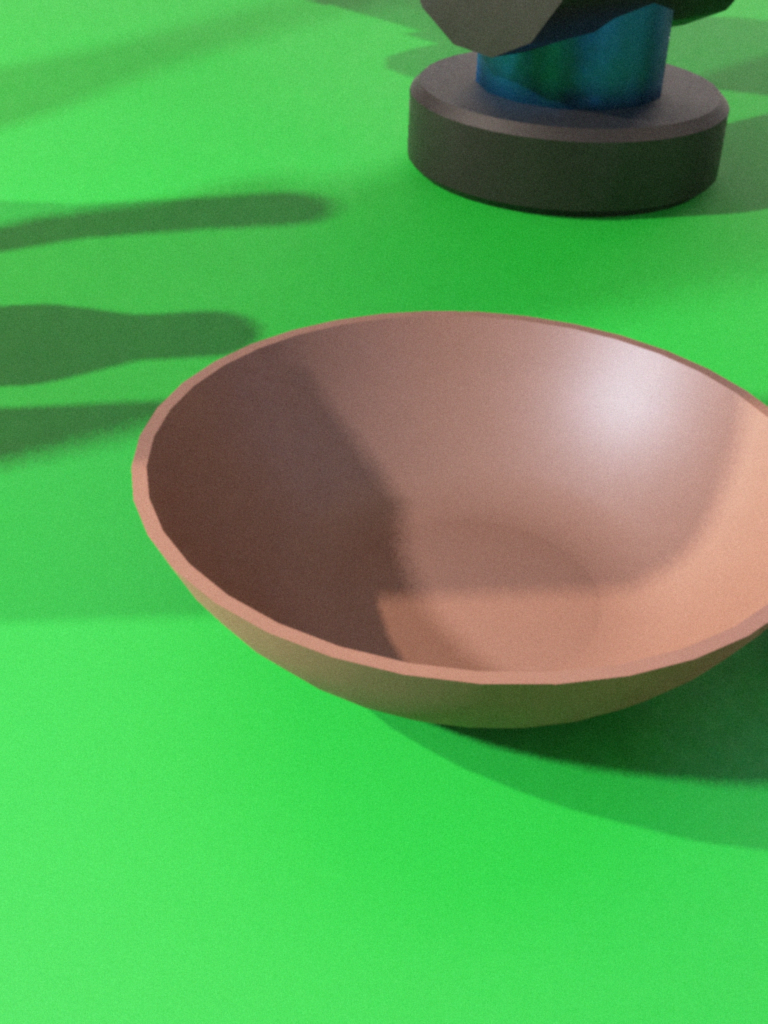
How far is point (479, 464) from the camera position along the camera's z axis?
1.028 feet

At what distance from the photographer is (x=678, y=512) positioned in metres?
0.287

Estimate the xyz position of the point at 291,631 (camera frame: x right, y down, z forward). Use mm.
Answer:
(-16, 20, 209)

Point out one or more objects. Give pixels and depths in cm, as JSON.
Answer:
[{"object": "bowl", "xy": [466, 513], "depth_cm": 30.5}]

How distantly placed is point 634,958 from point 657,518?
0.375ft

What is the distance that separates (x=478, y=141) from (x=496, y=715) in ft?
1.070

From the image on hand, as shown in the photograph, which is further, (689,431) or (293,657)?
(689,431)

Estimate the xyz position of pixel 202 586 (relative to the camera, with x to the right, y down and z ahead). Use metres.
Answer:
(-0.032, 0.013, 0.218)

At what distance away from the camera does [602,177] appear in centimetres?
47.8

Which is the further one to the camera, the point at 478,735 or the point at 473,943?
the point at 478,735

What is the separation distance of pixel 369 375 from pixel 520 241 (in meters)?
0.178

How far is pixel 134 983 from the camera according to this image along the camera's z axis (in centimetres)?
19.8

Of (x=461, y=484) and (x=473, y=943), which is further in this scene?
(x=461, y=484)

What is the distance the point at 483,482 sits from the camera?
0.311 meters

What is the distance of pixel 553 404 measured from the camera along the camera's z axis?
0.313 metres

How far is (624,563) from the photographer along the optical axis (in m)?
0.288

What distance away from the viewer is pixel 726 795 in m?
0.236

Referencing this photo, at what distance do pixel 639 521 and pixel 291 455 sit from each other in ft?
0.277
